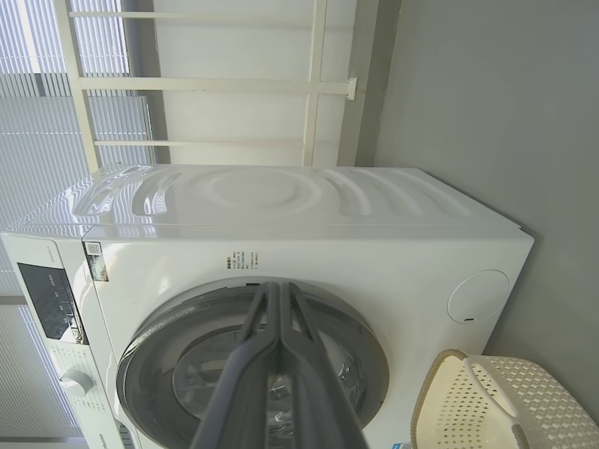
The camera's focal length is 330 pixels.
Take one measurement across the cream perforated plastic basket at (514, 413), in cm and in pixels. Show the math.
Actual size ≈ 26.4 cm
Edges: (414, 413), (586, 413)
Apparent size = 586 − 414 = 172 px
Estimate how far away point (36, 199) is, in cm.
126.1
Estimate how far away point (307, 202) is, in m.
0.557
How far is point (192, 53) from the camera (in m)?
1.037
